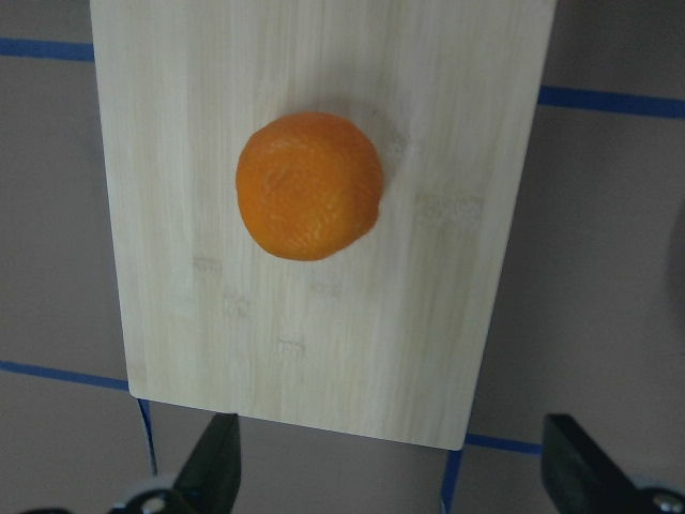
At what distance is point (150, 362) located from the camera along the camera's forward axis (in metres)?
0.312

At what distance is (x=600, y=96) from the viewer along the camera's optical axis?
261 mm

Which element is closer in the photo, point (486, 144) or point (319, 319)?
point (486, 144)

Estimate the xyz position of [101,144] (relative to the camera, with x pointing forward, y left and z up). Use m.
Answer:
(0.303, 0.151, 0.069)

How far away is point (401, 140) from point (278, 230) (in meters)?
0.077

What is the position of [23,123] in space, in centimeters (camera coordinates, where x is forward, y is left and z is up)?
(29.8, 19.6, 8.0)

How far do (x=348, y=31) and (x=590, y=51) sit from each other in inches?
5.11

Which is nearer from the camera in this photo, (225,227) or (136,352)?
(225,227)

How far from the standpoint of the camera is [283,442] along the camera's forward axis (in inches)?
15.34

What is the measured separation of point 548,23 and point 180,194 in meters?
0.195

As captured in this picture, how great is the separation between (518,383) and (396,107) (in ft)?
0.671

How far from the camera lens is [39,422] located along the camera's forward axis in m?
0.405

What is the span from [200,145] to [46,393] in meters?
0.268

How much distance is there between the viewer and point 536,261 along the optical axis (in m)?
0.298

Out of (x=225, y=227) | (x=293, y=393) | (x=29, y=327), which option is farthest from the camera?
(x=29, y=327)

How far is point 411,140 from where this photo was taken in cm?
23.6

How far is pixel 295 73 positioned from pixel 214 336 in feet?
0.524

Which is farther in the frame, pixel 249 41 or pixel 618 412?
pixel 618 412

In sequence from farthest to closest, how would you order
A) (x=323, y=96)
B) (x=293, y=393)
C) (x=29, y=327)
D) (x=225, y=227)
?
(x=29, y=327), (x=293, y=393), (x=225, y=227), (x=323, y=96)

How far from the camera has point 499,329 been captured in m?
0.320

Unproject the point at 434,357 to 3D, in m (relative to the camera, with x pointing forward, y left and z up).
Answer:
(0.280, -0.049, -0.057)

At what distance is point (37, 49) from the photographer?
0.928 feet

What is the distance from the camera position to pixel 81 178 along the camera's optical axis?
1.017ft
